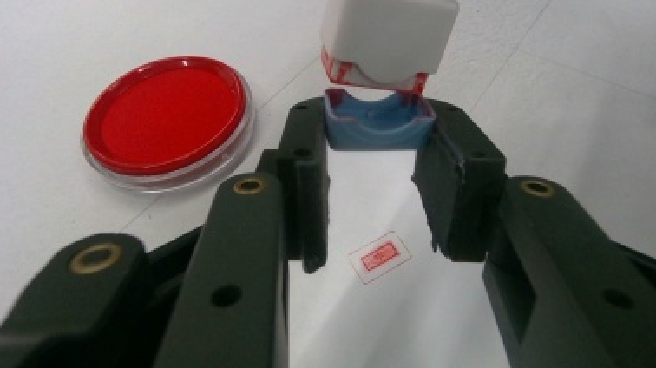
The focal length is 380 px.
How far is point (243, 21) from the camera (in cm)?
24.5
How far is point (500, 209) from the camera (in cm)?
7.9
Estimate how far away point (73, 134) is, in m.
0.190
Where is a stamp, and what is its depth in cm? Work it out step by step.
Pixel: (384, 254)
Opposite edges: (357, 270), (401, 243)
Span in the image = √((401 - 357)² + (270 - 243)²) = 52 px
Actual span ≈ 2.1 cm
Distance = focal length × actual span / span in the image = 380 × 2.1 / 52 = 15.3 cm
